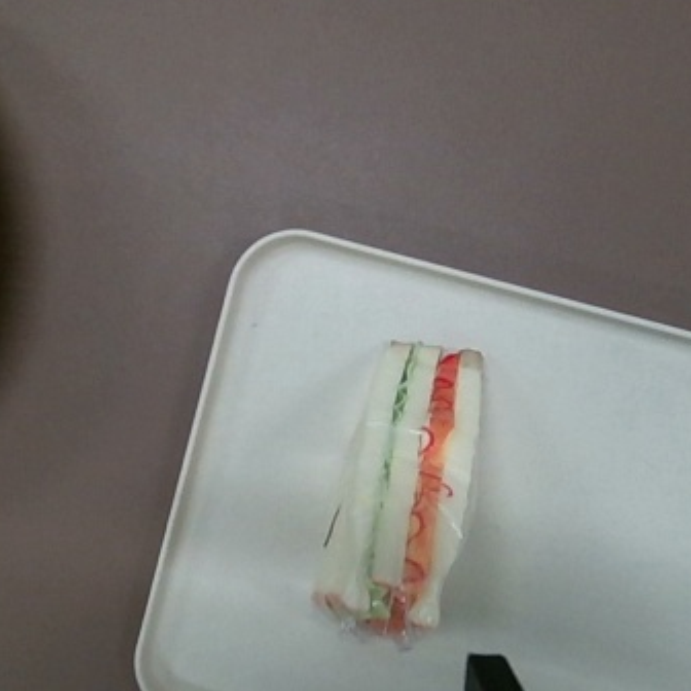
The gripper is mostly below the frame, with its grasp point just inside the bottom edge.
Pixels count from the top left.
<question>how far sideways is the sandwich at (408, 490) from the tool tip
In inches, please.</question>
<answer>Right 2.4 inches</answer>
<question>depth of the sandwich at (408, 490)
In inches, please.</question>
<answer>13.3 inches</answer>
